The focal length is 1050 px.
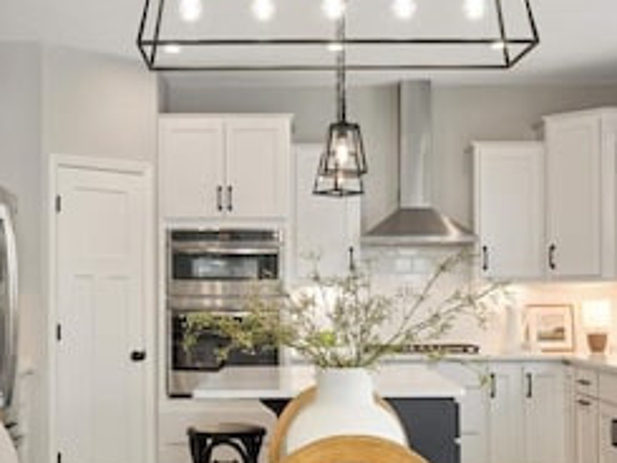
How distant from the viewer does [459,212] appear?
23.6 feet

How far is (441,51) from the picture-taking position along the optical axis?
20.6 feet

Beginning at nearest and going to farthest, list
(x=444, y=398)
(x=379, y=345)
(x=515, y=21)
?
(x=379, y=345)
(x=444, y=398)
(x=515, y=21)

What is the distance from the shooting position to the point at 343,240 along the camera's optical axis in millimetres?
6895

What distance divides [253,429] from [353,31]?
7.50ft

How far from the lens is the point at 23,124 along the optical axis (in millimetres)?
5960

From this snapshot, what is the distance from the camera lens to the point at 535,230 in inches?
272

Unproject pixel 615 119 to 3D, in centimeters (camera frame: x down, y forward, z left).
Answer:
(-67, 643, -186)

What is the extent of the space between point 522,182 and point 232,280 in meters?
2.03

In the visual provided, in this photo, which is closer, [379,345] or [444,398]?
[379,345]

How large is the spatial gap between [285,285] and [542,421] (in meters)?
1.79

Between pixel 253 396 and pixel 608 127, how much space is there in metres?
3.28

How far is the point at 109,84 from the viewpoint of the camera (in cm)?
628

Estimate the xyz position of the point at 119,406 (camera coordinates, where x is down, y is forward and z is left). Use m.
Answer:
(1.04, 6.14, 1.12)

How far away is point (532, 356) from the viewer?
6520 mm

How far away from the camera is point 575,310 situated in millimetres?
7069

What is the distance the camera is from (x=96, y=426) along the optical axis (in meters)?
6.04

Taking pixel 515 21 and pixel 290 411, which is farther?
pixel 515 21

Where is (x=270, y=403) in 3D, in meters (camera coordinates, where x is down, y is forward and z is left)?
(0.79, 4.75, 0.17)

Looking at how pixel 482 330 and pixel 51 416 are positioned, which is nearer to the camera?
pixel 51 416

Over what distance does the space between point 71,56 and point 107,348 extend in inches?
66.9

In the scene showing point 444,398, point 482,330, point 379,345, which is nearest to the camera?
point 379,345

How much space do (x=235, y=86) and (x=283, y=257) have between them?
1325 mm
